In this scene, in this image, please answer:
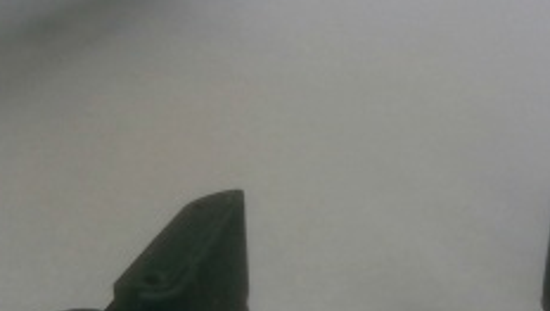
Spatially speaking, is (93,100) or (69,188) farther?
(93,100)

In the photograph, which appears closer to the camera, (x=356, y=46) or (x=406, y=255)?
(x=406, y=255)

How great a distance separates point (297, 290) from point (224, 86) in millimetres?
132

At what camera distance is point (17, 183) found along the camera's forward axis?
0.27 meters

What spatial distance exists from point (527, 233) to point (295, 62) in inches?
6.04

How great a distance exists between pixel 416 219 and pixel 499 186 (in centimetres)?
3.7

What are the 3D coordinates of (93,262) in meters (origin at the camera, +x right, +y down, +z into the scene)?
(-0.075, 0.045, 0.227)

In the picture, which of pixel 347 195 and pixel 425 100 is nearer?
pixel 347 195

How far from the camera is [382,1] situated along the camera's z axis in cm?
30.1

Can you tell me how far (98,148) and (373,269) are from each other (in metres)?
0.16

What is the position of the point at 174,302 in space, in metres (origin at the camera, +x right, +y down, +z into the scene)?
(-0.013, 0.019, 0.069)

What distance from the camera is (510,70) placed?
0.783ft

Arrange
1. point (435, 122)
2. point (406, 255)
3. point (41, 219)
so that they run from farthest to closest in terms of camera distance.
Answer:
point (41, 219) > point (435, 122) > point (406, 255)

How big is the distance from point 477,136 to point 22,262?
0.20m

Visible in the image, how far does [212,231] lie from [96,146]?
211mm

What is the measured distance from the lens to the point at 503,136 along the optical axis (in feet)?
0.70

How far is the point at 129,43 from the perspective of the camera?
0.34m

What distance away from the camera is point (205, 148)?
0.26 m

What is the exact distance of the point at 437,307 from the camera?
171 mm

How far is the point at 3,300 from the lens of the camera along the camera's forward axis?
0.23m

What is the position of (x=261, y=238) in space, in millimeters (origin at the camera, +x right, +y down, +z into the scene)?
(-5, 34, 211)

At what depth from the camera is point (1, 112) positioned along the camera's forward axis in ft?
1.05

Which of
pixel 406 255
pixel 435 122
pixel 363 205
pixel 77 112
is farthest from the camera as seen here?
pixel 77 112
